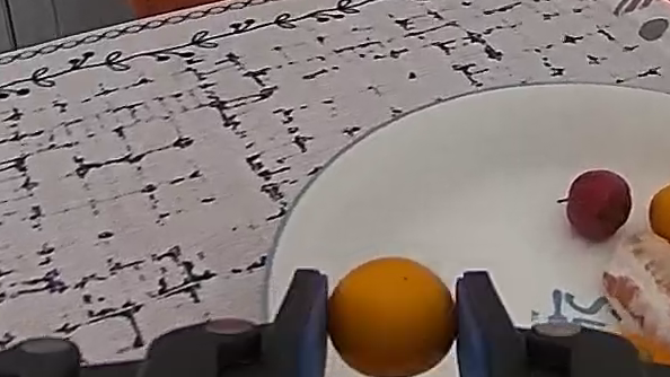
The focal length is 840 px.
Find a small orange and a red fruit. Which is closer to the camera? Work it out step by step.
Small orange: at (389, 308), depth ~ 13.9 cm
Red fruit: at (596, 196), depth ~ 28.1 cm
Comparison: 13.9 < 28.1
Closer to the camera: small orange
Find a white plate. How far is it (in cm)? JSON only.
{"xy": [458, 186], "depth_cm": 29.1}
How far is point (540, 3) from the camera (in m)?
0.45
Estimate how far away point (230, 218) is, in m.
0.30
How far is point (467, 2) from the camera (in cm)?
45.4
